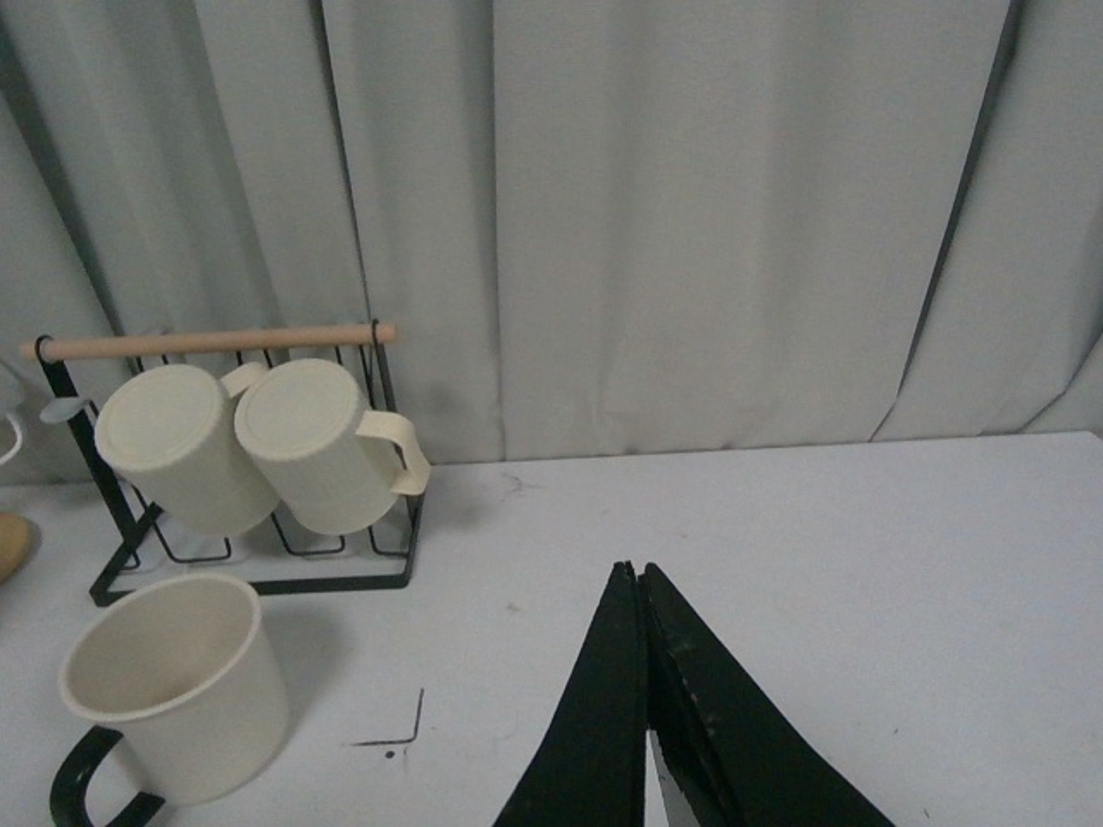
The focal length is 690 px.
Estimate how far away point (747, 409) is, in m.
0.595
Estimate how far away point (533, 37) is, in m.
0.404
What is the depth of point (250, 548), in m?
0.525
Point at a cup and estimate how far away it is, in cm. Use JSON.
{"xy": [307, 429], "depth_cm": 39.8}
